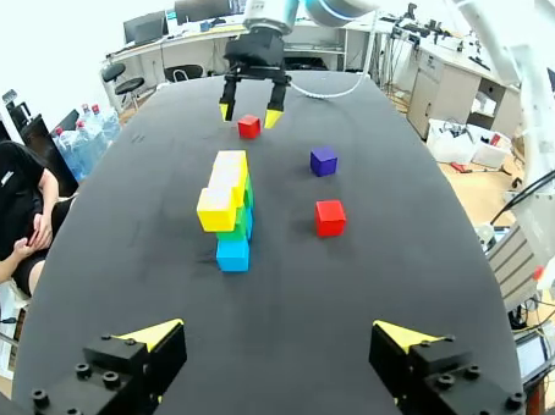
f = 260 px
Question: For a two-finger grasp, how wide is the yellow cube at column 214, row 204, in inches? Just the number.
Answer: 1.4

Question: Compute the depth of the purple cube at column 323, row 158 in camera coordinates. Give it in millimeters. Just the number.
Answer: 360

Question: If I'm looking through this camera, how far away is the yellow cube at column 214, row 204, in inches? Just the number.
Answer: 9.1

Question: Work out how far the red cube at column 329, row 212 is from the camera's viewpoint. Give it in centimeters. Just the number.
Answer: 29.6

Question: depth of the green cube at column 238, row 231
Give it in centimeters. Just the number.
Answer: 26.3

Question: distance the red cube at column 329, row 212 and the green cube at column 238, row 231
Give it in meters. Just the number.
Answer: 0.108

